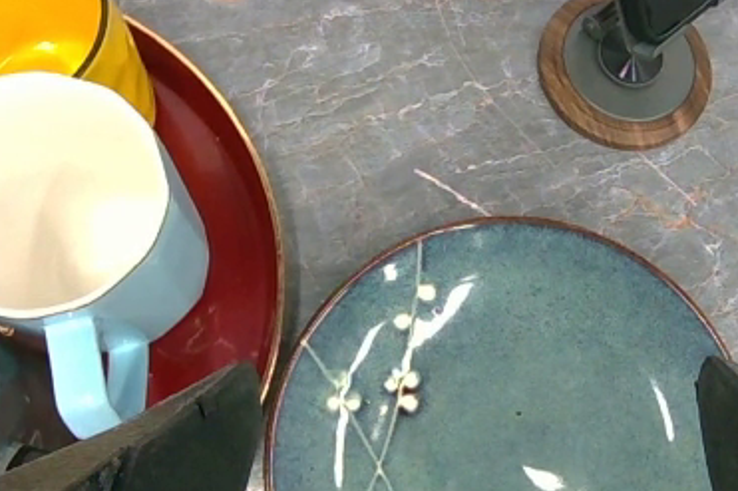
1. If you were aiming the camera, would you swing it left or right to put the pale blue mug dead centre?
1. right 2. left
2.
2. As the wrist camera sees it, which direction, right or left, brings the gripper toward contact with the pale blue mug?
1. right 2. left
2.
